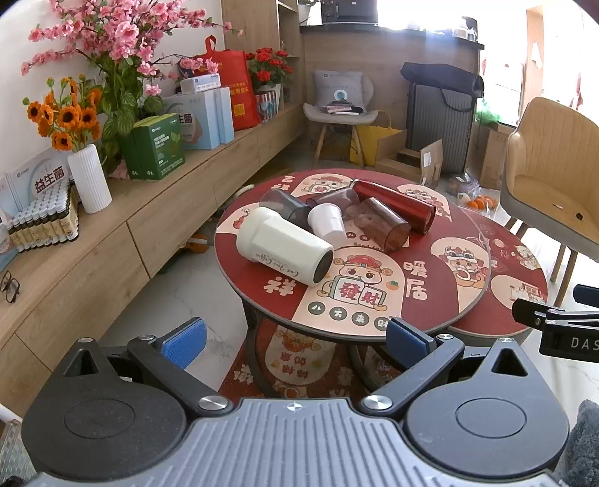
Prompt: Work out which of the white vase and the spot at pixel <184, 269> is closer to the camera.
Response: white vase

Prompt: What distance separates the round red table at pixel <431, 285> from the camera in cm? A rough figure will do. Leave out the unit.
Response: 42

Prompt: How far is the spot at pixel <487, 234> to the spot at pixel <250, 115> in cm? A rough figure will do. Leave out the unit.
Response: 112

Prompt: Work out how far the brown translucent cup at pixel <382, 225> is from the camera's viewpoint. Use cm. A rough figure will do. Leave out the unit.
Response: 46

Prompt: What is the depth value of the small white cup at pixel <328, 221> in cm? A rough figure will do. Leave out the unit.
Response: 48

